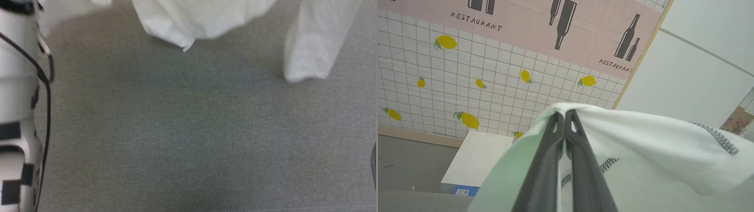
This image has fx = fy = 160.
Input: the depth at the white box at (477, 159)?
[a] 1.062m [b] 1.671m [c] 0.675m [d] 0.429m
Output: c
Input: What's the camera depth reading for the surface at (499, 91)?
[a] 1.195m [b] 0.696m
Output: b
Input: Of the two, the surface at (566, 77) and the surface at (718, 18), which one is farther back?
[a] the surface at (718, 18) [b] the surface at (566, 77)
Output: a
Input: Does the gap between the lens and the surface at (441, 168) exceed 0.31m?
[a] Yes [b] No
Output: a
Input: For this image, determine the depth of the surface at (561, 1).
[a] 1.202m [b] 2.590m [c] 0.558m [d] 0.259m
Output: c
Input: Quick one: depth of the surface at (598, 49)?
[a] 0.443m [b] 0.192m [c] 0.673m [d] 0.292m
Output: c
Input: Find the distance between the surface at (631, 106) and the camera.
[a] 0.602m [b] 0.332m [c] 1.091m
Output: c
